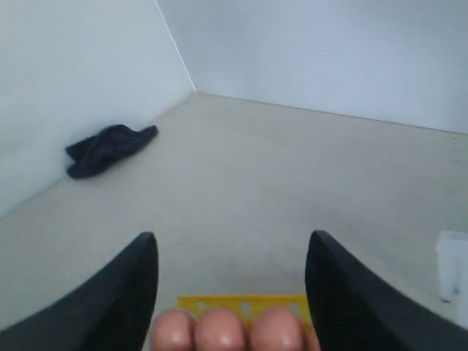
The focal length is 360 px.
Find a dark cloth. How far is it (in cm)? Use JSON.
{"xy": [110, 149], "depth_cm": 76.6}
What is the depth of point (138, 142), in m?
0.791
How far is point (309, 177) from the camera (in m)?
0.514
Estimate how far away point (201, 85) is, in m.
0.892
